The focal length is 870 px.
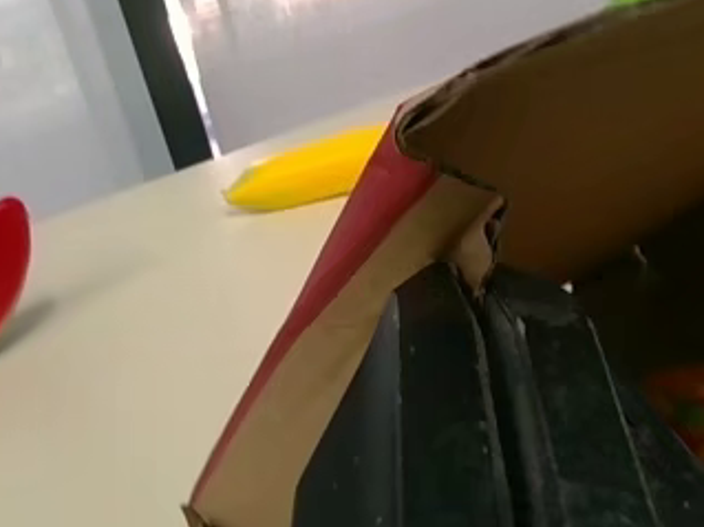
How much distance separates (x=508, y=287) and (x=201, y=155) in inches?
30.74

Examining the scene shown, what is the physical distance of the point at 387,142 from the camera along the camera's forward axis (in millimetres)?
93

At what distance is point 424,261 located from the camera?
91mm

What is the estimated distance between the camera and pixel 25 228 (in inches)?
17.75

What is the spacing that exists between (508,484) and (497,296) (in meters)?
0.019

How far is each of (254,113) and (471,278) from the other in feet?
2.666

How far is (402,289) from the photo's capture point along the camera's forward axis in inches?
3.25

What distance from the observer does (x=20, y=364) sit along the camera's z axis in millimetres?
457

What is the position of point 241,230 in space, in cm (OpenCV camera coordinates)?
(-6.9, -2.1, 55.7)

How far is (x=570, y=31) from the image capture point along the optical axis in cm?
8.1

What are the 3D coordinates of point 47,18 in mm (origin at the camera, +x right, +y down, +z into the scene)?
(-268, -216, 770)

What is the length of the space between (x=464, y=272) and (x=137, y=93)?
76.8 centimetres

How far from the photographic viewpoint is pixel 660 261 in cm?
27.3

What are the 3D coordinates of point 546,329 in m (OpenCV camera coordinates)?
(0.017, 0.006, 0.074)

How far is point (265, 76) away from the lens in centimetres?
86.8

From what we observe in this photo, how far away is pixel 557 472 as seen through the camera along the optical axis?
0.062m
